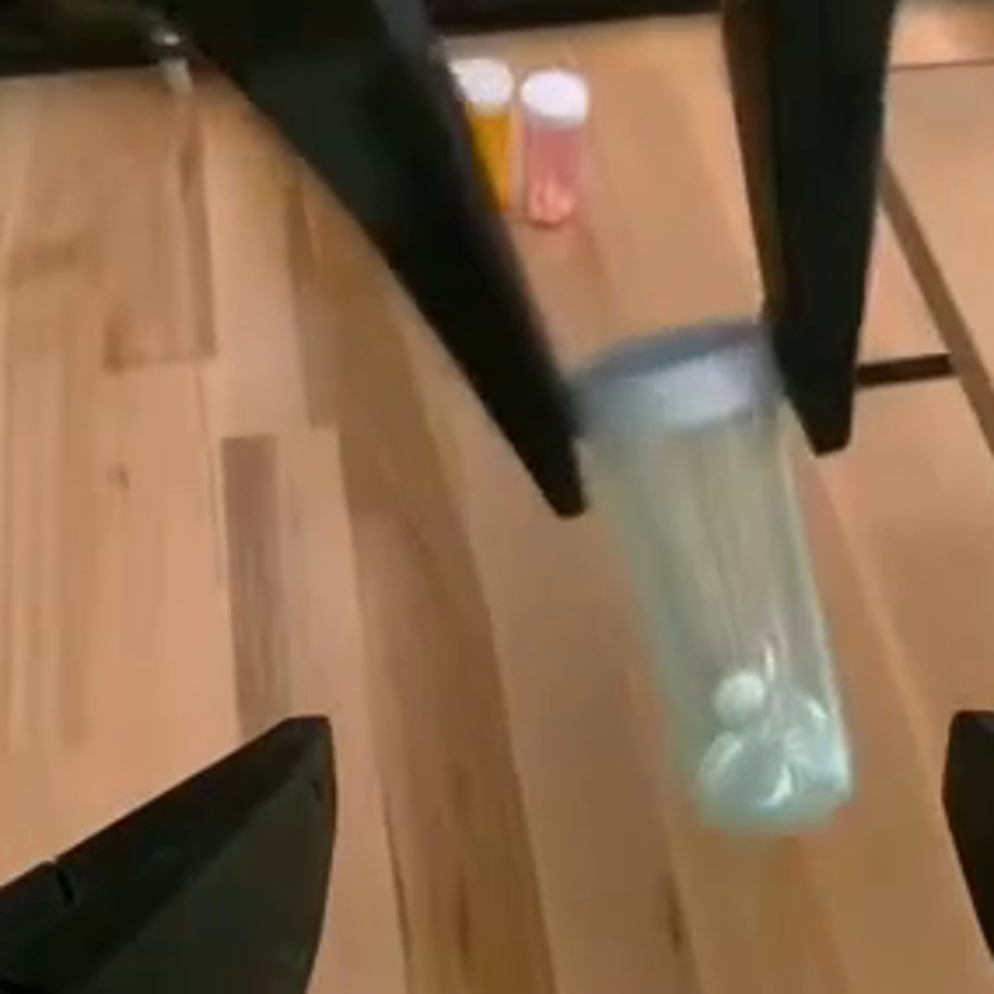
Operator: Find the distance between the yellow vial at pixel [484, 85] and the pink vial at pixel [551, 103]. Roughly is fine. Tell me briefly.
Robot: Best guess: 30 mm.
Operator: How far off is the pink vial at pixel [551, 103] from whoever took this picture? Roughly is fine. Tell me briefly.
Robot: Roughly 441 mm from the viewpoint.
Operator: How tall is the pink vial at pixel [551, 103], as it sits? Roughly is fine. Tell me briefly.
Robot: It stands 58 mm high.
